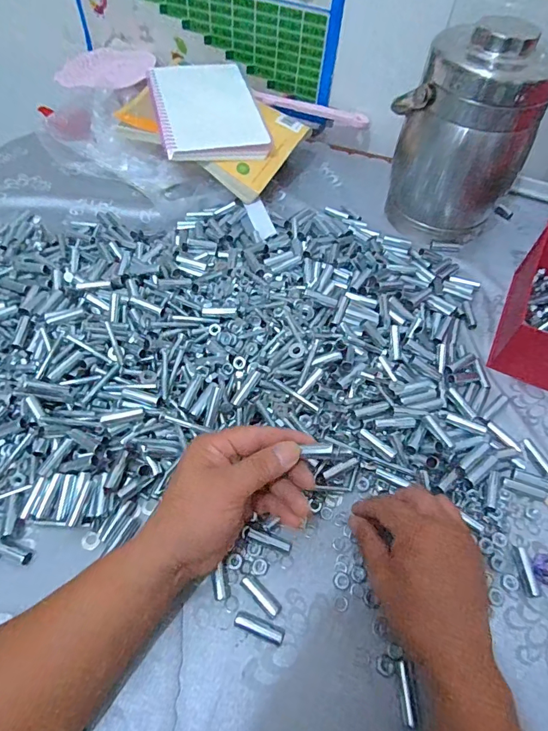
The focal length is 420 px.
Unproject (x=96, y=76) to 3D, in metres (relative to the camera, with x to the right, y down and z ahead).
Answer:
(-0.288, -0.469, 0.687)

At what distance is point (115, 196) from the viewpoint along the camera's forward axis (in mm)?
648

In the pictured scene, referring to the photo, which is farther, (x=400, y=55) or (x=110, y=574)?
(x=400, y=55)

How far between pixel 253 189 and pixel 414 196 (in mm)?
226

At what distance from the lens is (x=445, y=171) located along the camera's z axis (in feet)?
1.80

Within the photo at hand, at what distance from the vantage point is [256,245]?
21.61 inches

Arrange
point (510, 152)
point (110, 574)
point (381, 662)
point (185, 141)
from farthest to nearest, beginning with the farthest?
point (185, 141)
point (510, 152)
point (381, 662)
point (110, 574)

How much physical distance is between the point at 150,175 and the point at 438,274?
45.8cm

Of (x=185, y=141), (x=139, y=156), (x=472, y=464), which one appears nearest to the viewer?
(x=472, y=464)

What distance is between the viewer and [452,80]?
1.587 ft

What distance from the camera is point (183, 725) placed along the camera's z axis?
11.88 inches

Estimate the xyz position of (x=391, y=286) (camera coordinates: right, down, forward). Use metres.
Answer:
(0.141, -0.095, 0.509)

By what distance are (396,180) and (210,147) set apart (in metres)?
0.26

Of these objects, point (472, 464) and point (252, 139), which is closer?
point (472, 464)

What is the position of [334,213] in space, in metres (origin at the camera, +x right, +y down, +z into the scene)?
(0.089, -0.226, 0.630)

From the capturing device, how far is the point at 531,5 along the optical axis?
1.814 feet

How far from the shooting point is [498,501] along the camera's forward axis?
0.40 meters

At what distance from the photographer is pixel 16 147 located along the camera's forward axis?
719 mm

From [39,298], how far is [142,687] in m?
0.40

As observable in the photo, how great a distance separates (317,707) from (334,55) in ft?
2.69

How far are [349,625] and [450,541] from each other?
11.0cm

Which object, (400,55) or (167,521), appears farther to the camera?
(400,55)

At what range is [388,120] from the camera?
0.70 metres
